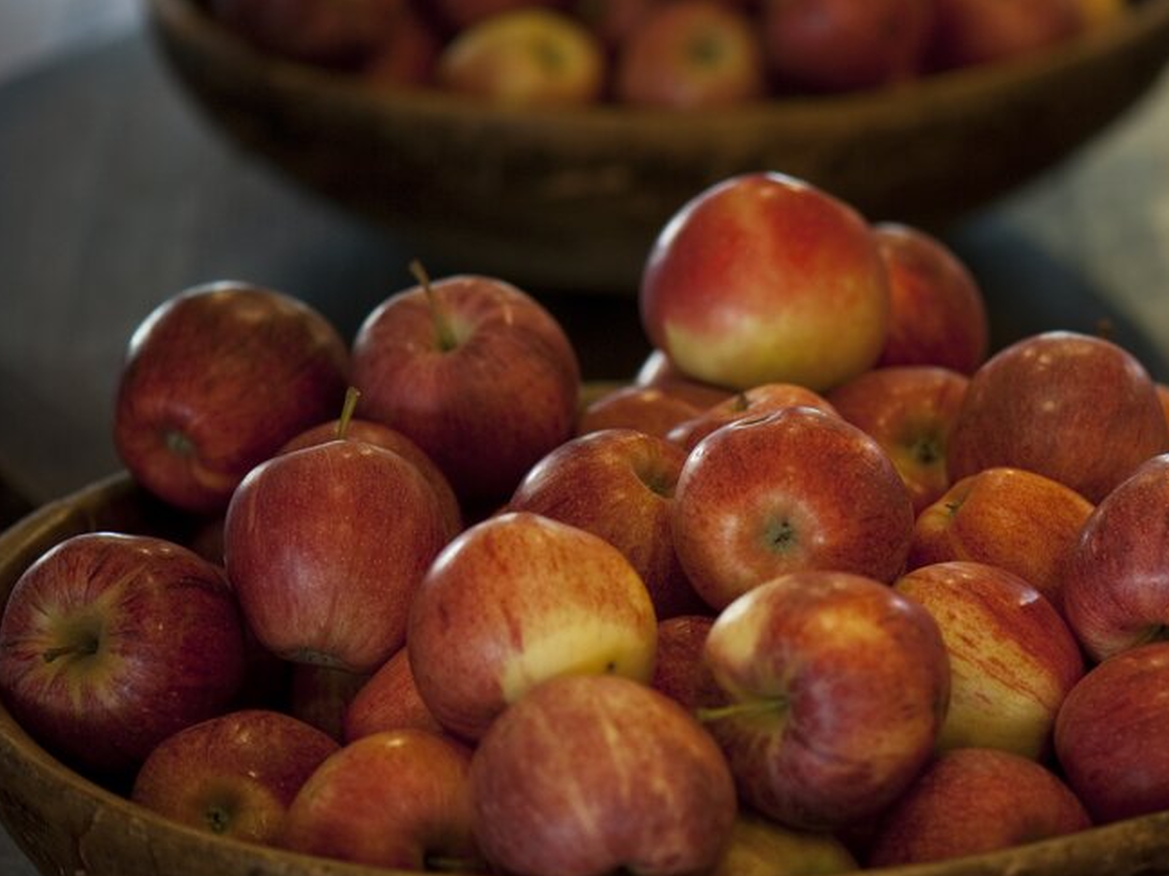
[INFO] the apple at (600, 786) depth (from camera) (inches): 33.2
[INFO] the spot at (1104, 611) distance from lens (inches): 37.9
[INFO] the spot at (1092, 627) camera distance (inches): 38.2
